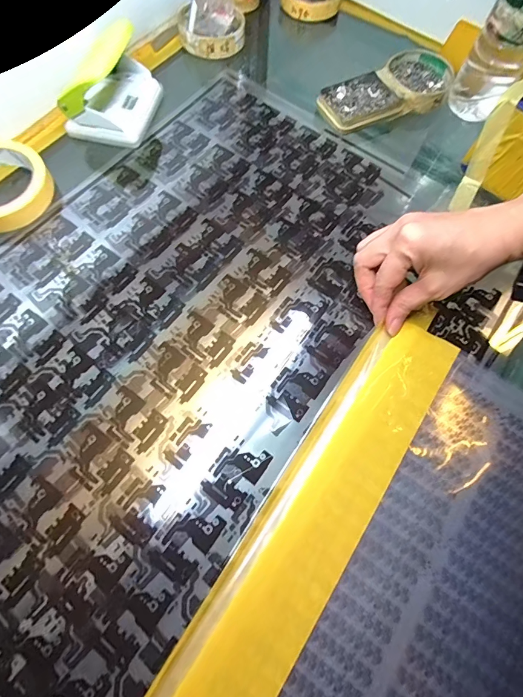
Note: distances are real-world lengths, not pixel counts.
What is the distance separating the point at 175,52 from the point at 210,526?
560 millimetres

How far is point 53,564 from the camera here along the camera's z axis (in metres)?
0.250

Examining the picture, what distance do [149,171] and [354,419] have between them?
32.7 centimetres

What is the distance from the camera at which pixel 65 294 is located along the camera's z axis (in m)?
0.325

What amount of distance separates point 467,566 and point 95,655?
0.260 m

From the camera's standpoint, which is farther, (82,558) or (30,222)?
(30,222)

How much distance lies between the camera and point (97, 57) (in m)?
0.358

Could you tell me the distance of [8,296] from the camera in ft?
1.058

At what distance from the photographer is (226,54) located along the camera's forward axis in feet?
1.498

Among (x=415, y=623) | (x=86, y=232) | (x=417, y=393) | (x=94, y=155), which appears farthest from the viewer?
(x=94, y=155)

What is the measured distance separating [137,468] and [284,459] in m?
0.113

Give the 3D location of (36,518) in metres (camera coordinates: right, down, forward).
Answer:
(-0.163, 0.123, 0.260)

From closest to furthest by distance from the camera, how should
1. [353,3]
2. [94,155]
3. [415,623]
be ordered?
[415,623] → [94,155] → [353,3]

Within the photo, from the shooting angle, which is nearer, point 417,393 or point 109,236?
point 417,393

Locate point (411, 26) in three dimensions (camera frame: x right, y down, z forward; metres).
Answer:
(0.213, -0.457, 0.509)

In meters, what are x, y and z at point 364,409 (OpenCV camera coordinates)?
(0.084, 0.050, 0.293)

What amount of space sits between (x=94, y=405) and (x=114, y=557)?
11.2 centimetres

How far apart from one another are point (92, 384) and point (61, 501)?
3.51 inches

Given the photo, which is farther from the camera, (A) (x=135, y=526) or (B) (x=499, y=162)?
(B) (x=499, y=162)

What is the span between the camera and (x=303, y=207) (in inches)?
14.75

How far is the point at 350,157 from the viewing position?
405 millimetres

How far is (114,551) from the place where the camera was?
0.835 feet

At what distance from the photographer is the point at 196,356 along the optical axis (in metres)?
0.309
